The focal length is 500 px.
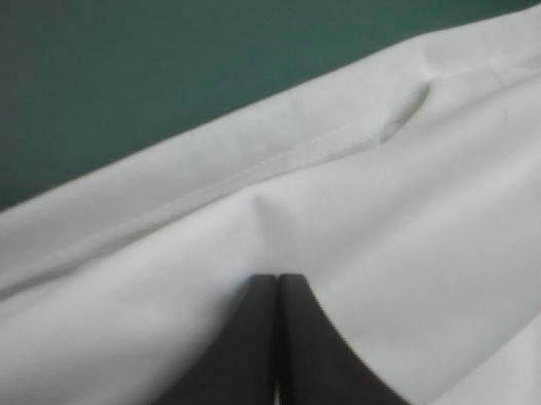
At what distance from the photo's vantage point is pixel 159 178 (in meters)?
0.120

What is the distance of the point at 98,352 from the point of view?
0.345 ft

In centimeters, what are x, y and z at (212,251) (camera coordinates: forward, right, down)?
(11.9, -1.4, 1.1)

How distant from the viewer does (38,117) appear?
110 millimetres

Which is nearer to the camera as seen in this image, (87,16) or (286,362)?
(286,362)

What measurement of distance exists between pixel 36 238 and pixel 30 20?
48 millimetres

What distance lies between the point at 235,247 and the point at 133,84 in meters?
0.046

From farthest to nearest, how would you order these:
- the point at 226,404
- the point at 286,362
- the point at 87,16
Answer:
1. the point at 87,16
2. the point at 286,362
3. the point at 226,404

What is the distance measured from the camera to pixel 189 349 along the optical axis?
115 millimetres

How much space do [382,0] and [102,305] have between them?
0.400ft

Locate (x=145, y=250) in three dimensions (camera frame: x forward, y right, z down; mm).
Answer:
(112, -27, 10)

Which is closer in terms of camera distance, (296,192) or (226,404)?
(226,404)

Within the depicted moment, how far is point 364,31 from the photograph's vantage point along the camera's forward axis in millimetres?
154

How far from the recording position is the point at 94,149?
0.115 metres

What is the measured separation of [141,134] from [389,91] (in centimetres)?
7.7

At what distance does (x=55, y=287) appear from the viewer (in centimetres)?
10.6

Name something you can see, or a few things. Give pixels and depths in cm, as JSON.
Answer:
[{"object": "T-shirt", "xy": [412, 194], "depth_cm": 14.9}]

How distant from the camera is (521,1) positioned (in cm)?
18.9
